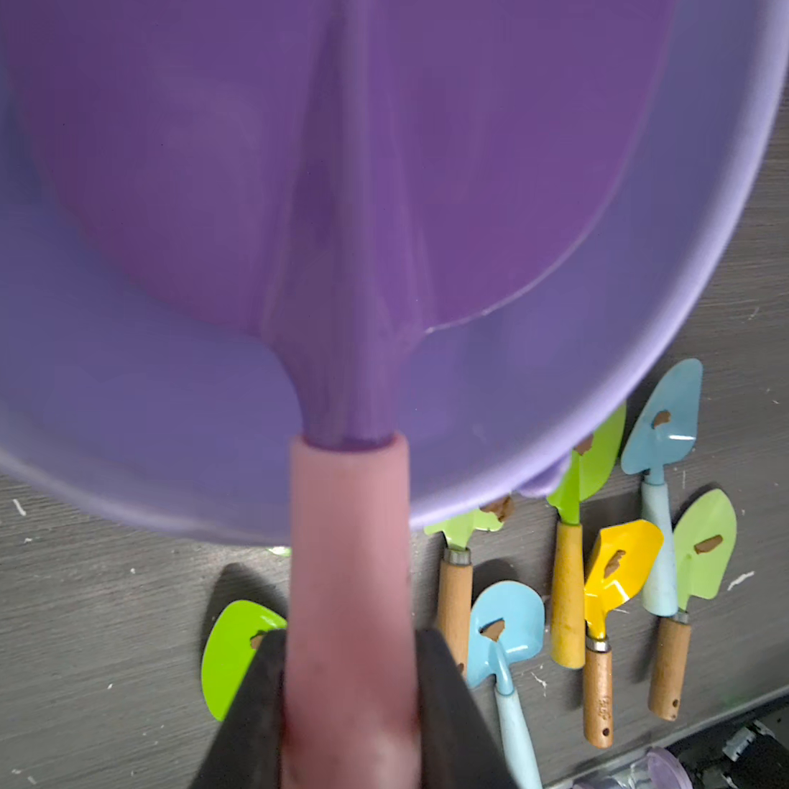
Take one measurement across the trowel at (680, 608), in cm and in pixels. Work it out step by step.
Real size ≈ 19.3 cm
Edges: (648, 708), (719, 489)
Size in the image = √((719 − 648)² + (708 − 489)²) = 230 px
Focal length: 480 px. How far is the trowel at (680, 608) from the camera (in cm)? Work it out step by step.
Distance = focal length × real size ÷ size in the image = 480 × 19.3 ÷ 230 = 40.3 cm
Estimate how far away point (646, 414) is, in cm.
35.8
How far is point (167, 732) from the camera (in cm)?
30.4
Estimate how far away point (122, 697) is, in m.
0.289
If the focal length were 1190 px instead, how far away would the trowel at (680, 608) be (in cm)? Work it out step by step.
Distance = focal length × real size ÷ size in the image = 1190 × 19.3 ÷ 230 = 99.9 cm
